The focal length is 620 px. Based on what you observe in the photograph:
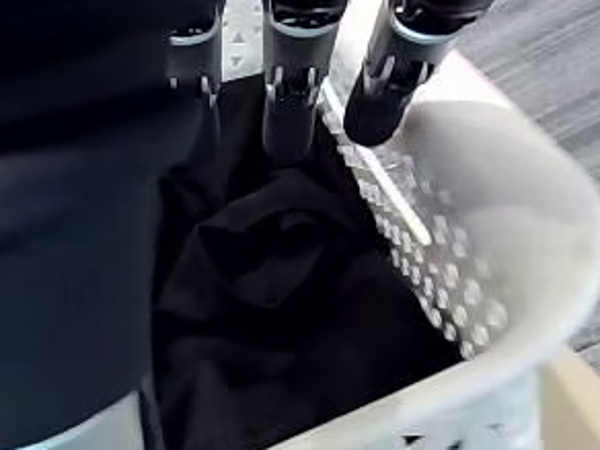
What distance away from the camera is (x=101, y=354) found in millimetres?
64

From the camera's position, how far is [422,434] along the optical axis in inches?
4.92

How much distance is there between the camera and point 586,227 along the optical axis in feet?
0.43

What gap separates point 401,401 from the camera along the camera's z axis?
124mm

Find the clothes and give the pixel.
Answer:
(270,282)

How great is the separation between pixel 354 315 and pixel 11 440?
7.16 inches

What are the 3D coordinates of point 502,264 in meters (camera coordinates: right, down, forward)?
(0.045, 0.009, 0.149)

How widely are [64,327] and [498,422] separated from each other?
10.0 centimetres

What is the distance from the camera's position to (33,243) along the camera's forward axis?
5.5 cm

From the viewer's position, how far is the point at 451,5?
4.21 inches

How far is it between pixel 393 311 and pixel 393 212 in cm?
3.7

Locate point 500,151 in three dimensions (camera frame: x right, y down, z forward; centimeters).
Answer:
(4.4, -1.6, 15.0)

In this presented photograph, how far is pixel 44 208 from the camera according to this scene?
0.05m

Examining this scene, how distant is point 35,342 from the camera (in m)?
0.06
